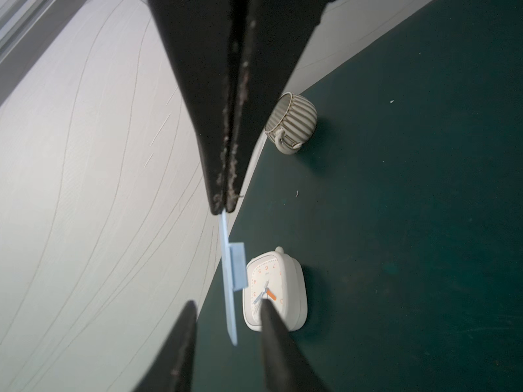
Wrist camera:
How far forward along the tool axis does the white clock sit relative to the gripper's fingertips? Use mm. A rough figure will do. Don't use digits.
One hundred forty-nine millimetres.
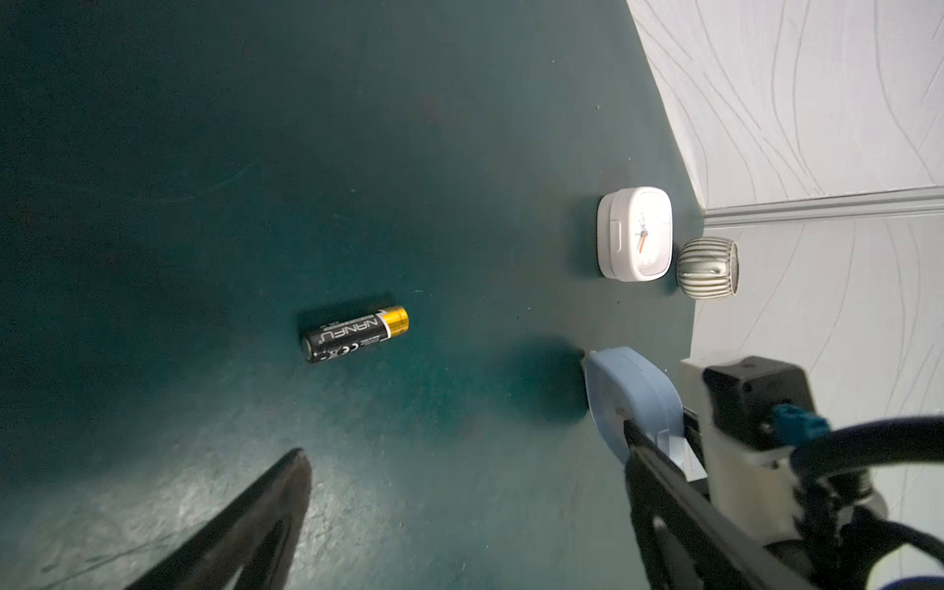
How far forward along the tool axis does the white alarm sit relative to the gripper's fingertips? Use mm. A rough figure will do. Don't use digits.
Two hundred fifty-one millimetres.
